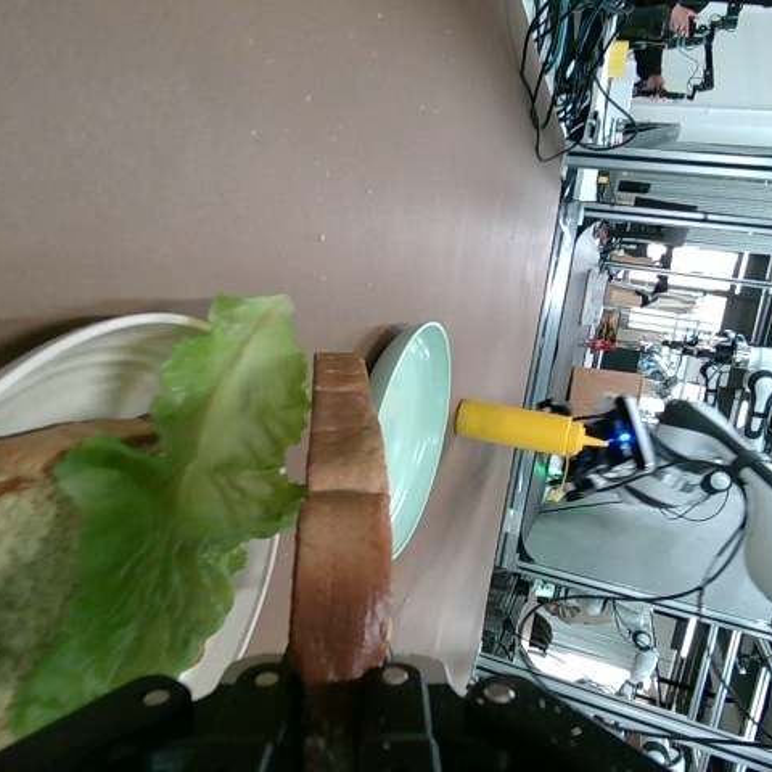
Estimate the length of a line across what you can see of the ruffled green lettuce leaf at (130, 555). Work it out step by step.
True size ≈ 15.5 cm
Endpoints: (13, 725), (290, 325)
Apparent size = √((290 - 13)² + (725 - 325)²) = 487 px
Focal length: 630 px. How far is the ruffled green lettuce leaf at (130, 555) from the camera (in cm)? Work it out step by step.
Depth = focal length · true size / apparent size = 630 · 15.5 / 487 = 20.1 cm
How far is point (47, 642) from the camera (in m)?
0.18
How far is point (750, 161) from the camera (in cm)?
119.6
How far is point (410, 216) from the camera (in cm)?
49.2
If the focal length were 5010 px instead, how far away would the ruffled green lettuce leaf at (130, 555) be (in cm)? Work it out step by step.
Depth = focal length · true size / apparent size = 5010 · 15.5 / 487 = 159.5 cm
